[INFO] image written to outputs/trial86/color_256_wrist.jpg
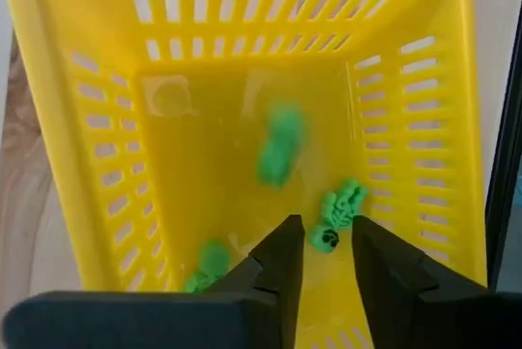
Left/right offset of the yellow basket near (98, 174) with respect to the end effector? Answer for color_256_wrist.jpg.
left: 5.7 cm
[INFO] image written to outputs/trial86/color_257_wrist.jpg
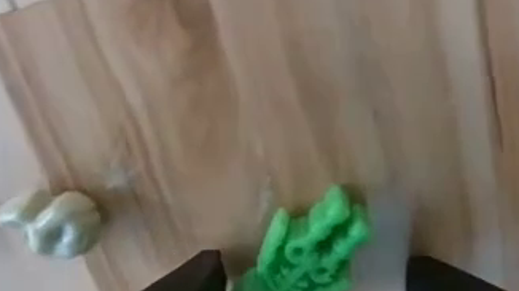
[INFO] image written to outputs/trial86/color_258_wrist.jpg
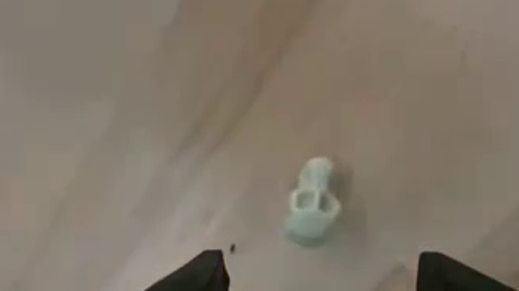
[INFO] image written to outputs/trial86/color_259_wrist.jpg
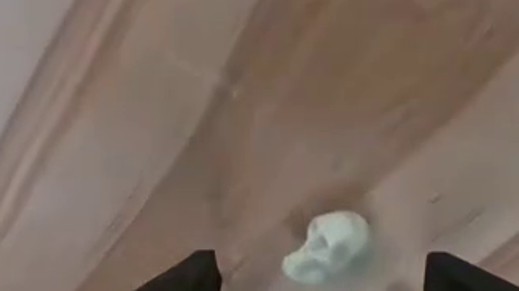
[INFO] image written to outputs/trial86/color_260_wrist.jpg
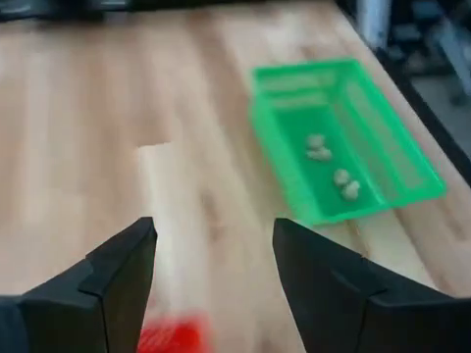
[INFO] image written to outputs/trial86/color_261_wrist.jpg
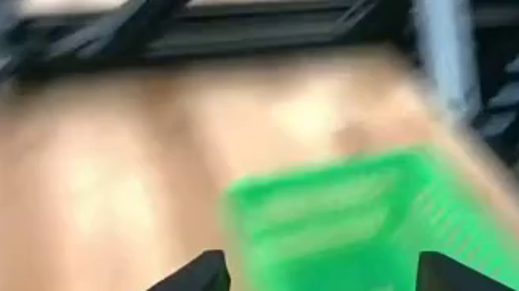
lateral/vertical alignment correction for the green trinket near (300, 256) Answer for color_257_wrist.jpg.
left: 0.7 cm and up: 0.8 cm
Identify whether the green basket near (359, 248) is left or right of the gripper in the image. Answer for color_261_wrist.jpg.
right
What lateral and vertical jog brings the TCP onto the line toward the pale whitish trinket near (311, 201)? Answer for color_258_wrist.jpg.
left: 0.3 cm and up: 0.9 cm
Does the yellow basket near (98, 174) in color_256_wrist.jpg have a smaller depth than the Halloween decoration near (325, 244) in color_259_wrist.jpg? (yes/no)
yes
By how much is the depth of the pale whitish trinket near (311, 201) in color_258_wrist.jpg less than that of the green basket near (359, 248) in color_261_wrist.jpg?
16.0 cm
